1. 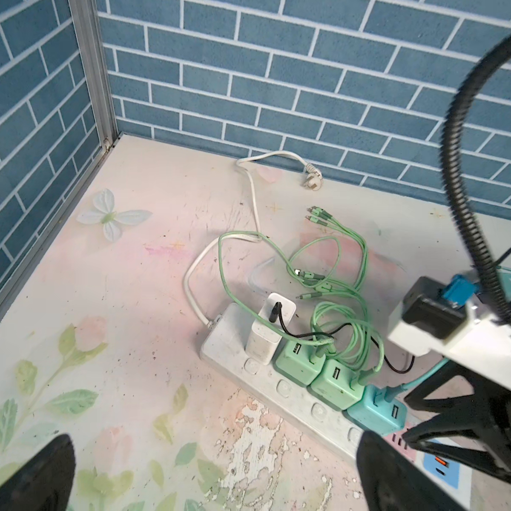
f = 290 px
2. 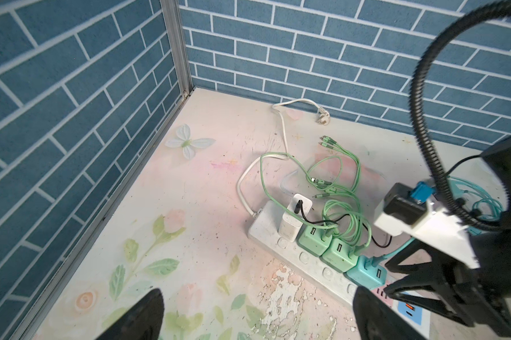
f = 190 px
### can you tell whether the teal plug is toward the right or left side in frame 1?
right

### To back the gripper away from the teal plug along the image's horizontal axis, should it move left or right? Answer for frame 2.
left

